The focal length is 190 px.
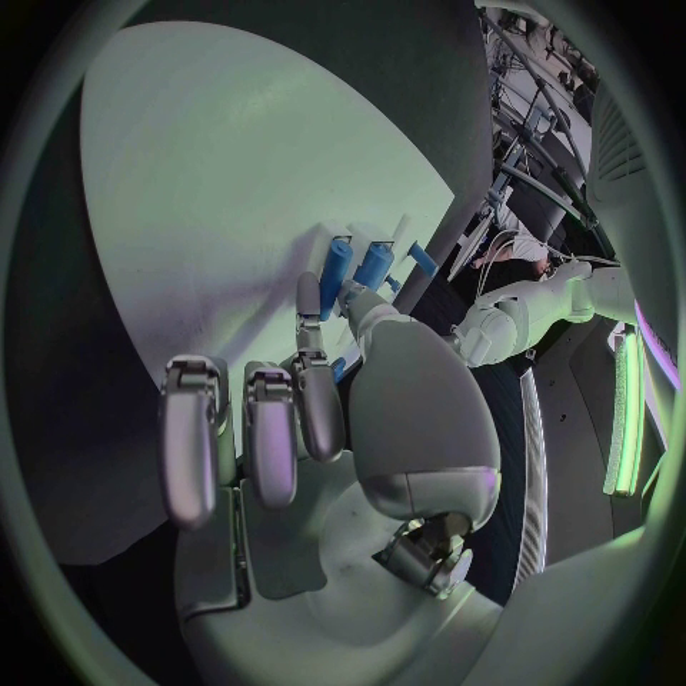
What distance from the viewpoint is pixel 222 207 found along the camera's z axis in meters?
0.065

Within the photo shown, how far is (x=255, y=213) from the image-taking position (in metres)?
0.078

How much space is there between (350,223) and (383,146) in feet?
0.167

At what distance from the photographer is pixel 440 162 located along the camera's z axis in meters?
0.164

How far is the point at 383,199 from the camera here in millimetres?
141

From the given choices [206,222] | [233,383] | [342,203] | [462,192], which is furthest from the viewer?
[462,192]

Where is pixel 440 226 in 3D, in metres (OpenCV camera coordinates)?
(0.195, -0.176, 0.313)

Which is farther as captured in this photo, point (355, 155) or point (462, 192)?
point (462, 192)

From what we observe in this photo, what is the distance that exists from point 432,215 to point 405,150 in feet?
0.483

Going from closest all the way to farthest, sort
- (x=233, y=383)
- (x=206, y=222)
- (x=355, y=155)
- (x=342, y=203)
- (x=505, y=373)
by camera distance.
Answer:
(x=206, y=222)
(x=355, y=155)
(x=342, y=203)
(x=233, y=383)
(x=505, y=373)

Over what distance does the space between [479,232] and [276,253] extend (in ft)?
5.712

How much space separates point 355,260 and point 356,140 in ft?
0.226

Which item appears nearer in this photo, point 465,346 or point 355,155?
point 355,155

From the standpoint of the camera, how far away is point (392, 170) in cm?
12.4

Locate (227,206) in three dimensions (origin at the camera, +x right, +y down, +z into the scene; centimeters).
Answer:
(-4.7, -4.6, 6.6)

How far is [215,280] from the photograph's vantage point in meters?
0.083

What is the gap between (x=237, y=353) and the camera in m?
0.132

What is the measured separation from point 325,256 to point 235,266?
0.182 feet

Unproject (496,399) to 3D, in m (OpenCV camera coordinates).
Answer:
(1.604, 0.472, 1.541)

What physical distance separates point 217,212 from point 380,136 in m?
0.103

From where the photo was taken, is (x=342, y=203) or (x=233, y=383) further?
(x=233, y=383)

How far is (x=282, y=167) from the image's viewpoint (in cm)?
7.3

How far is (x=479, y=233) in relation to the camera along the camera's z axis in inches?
47.93
